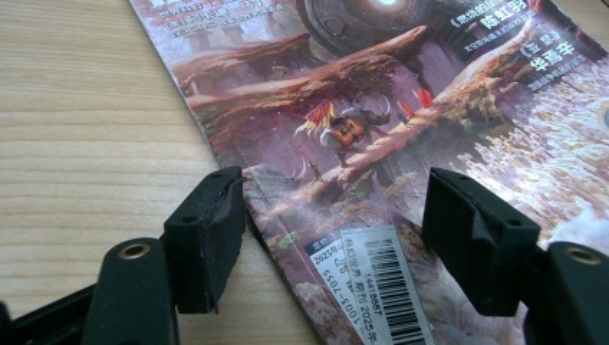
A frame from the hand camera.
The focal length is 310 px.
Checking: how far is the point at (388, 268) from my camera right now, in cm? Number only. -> 9.1
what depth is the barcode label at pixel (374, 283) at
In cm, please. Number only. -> 10.1
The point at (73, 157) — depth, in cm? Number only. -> 11.5
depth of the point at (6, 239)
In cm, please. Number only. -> 9.7
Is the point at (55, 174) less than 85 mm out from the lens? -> no
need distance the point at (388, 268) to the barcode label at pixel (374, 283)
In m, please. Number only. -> 0.013
